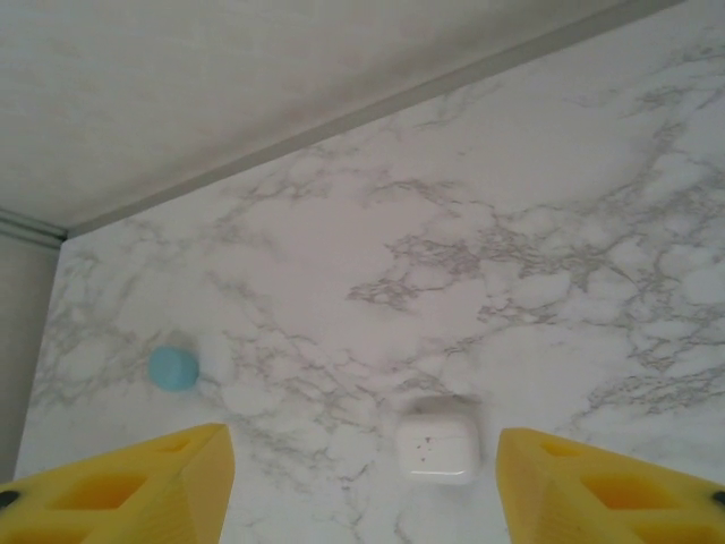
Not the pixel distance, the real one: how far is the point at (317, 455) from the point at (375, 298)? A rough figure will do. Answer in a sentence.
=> Measured point to point, the point at (317, 455) and the point at (375, 298) are 5 in apart.
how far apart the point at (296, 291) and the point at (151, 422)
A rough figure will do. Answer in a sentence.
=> The vector from the point at (296, 291) to the point at (151, 422) has a length of 9 in.
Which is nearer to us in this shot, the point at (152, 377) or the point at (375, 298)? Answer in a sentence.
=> Comparing how far the point at (152, 377) and the point at (375, 298) are from the camera, the nearer is the point at (375, 298).
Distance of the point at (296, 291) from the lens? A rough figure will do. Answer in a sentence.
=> The camera sees the point at (296, 291) at a depth of 17 in.
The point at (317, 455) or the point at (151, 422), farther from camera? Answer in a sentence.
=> Between the point at (317, 455) and the point at (151, 422), the greater distance from the camera belongs to the point at (151, 422).
